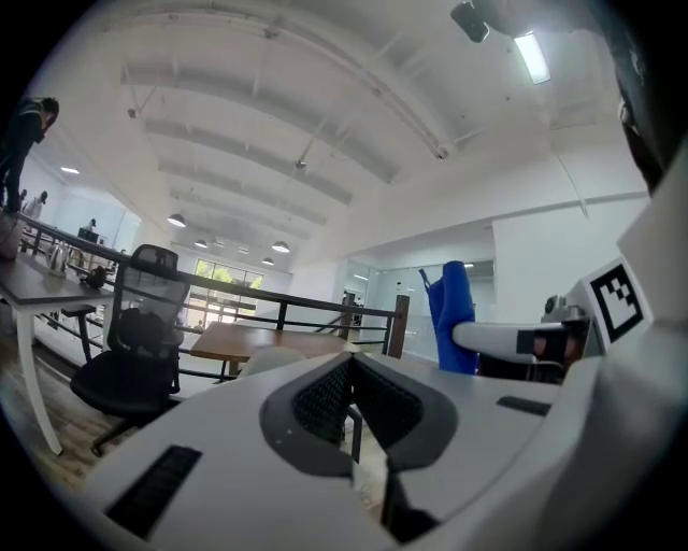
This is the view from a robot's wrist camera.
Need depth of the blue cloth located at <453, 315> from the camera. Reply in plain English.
In camera coordinates, the blue cloth located at <453, 315> has a depth of 13.6 cm.
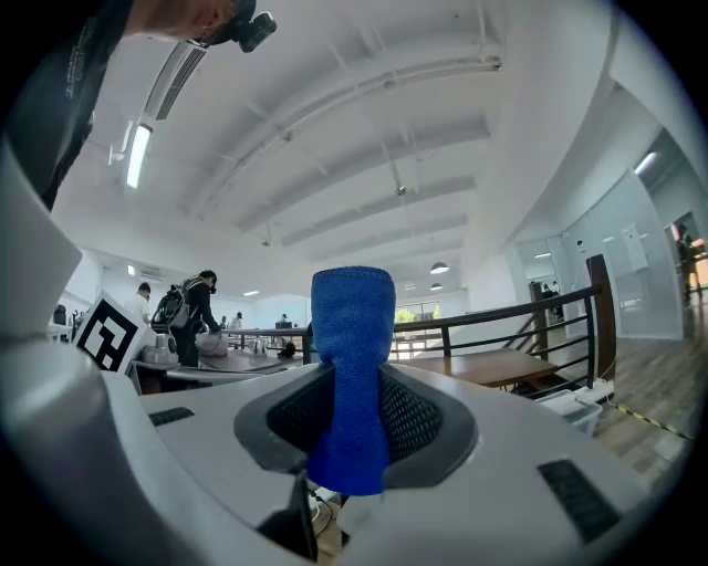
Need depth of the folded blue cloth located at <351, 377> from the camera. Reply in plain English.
In camera coordinates, the folded blue cloth located at <351, 377> has a depth of 9.8 cm.
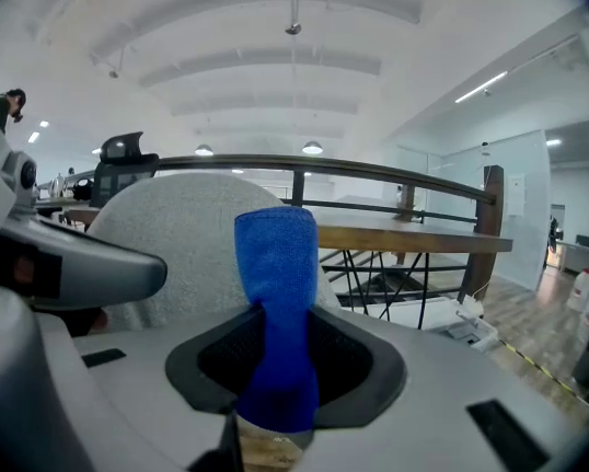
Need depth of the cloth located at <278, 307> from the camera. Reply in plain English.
In camera coordinates, the cloth located at <278, 307> has a depth of 10.1 cm.
